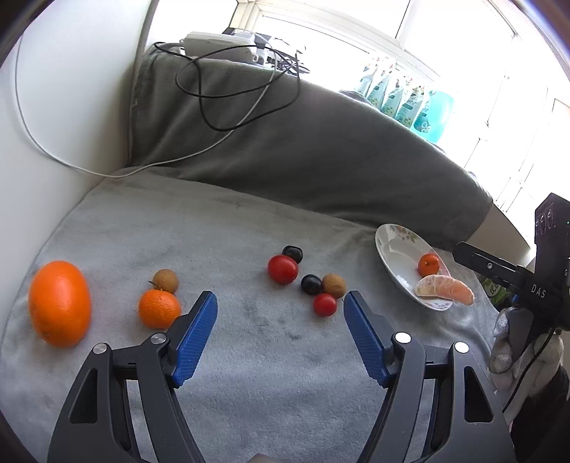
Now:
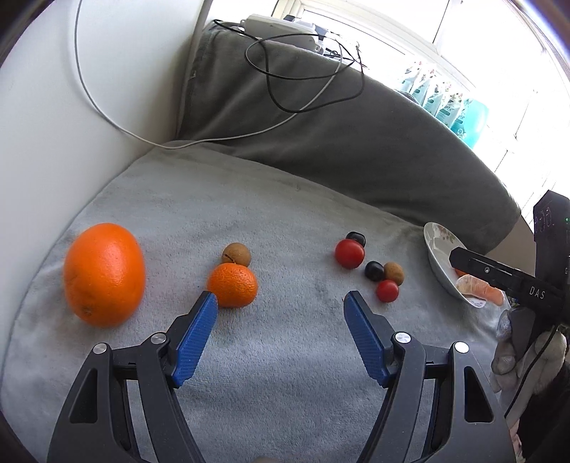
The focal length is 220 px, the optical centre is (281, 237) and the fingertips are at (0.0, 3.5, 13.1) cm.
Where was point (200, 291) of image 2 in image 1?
[136, 314]
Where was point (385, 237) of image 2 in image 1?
[331, 246]
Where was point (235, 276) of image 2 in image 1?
[155, 302]
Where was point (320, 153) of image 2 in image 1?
[262, 166]
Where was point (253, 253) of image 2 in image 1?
[184, 277]
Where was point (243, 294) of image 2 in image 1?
[163, 318]
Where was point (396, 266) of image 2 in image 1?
[335, 278]
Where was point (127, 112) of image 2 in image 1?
[75, 148]
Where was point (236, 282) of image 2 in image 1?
[156, 307]
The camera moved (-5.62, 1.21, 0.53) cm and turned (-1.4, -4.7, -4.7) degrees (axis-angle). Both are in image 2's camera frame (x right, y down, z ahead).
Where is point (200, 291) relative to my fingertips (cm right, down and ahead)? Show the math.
In image 1: (136, 314)
Lens distortion: too large to triangulate
Depth by eye ≈ 15.9 cm
Right of the camera ≈ -6.2 cm
Down from the camera ≈ 4.2 cm
From the fingertips = (right, down, depth) − fingertips = (-6.2, 4.2, 15.9) − (0.0, 3.5, 13.1) = (-6.2, 0.7, 2.8) cm
Is that point where the fingertips would close? no
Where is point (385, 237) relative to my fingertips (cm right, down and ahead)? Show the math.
In image 1: (331, 246)
Lens distortion: too large to triangulate
Depth by eye ≈ 29.4 cm
Right of the camera ≈ 15.2 cm
Down from the camera ≈ 0.0 cm
From the fingertips = (right, down, depth) − fingertips = (15.2, 0.0, 29.4) − (0.0, 3.5, 13.1) = (15.2, -3.5, 16.3) cm
Is that point where the fingertips would close? no
